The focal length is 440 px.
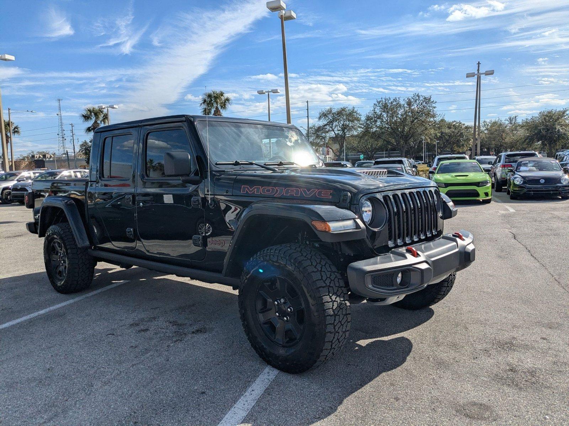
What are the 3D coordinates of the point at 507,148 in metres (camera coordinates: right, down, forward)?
(37.47, -10.84, 73.38)

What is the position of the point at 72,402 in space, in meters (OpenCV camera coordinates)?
(-1.38, 1.23, 2.84)

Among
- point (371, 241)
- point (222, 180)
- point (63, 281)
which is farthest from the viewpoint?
point (63, 281)

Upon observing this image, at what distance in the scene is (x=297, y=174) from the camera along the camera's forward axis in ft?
11.3

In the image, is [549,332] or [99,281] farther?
[99,281]

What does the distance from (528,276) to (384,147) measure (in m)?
62.4

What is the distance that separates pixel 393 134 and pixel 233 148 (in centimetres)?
5021

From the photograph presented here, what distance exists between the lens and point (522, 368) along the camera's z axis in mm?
3133

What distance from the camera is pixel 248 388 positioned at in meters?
2.95

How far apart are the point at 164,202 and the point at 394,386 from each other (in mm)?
2517

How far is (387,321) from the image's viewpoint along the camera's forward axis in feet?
13.5

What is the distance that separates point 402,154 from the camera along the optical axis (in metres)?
51.6

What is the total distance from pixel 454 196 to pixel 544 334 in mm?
10605

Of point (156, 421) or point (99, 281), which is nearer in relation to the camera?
point (156, 421)

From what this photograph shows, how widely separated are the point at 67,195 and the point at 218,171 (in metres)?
2.62

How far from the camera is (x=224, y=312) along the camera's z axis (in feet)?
14.9

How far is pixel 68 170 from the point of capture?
20.4 m

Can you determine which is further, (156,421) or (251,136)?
(251,136)

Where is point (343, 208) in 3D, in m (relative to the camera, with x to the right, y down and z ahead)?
(0.42, -0.03, 3.08)

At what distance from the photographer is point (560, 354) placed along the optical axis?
3.34m

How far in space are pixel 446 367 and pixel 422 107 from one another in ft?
168

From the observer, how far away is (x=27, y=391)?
9.84ft

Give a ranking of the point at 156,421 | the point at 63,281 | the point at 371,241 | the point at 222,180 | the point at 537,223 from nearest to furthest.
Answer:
the point at 156,421
the point at 371,241
the point at 222,180
the point at 63,281
the point at 537,223
